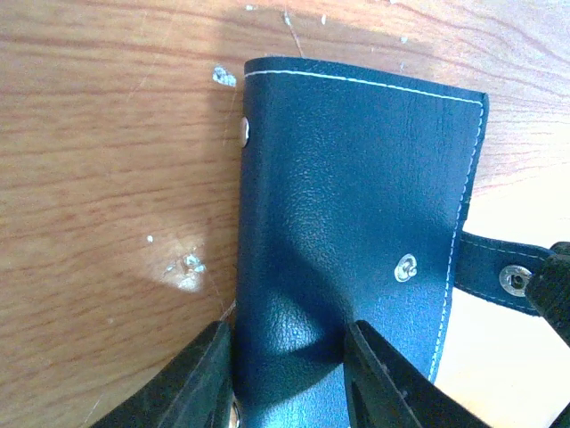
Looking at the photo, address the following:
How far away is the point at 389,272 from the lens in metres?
0.098

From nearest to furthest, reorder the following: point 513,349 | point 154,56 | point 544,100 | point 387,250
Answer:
point 154,56 → point 387,250 → point 544,100 → point 513,349

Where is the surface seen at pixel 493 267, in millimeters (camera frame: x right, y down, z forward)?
(67, 16, 109)

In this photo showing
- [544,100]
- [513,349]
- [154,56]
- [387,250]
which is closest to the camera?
[154,56]

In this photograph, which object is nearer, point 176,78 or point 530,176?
point 176,78

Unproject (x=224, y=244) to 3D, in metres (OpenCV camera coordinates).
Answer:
(-0.015, 0.008, 0.092)

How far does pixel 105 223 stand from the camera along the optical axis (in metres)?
0.075

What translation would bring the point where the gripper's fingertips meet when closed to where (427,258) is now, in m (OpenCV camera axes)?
(0.043, -0.022, 0.011)

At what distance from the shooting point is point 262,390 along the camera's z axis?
85 mm

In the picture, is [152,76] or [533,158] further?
[533,158]

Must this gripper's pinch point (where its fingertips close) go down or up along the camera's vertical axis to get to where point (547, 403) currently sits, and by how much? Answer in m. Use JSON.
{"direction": "down", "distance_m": 0.122}

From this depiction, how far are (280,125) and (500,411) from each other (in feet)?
0.865

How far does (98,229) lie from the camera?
7.5 centimetres

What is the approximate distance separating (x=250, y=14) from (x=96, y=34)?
3.6 cm

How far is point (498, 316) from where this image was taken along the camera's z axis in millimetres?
201

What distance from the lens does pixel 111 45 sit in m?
0.070

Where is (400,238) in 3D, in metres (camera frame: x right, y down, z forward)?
(0.033, 0.007, 0.097)

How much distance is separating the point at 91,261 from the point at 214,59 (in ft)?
0.176

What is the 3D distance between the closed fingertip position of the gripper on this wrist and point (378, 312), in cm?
2.7

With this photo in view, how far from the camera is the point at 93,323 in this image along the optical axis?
3.05 inches

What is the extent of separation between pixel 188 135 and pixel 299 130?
0.027 metres

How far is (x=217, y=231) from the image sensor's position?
0.298 ft

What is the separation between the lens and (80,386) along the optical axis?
0.078 m

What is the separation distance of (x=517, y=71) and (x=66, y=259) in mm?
196

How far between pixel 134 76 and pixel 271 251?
48 millimetres

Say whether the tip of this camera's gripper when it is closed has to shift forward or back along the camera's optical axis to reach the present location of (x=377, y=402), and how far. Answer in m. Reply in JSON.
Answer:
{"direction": "back", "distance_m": 0.027}
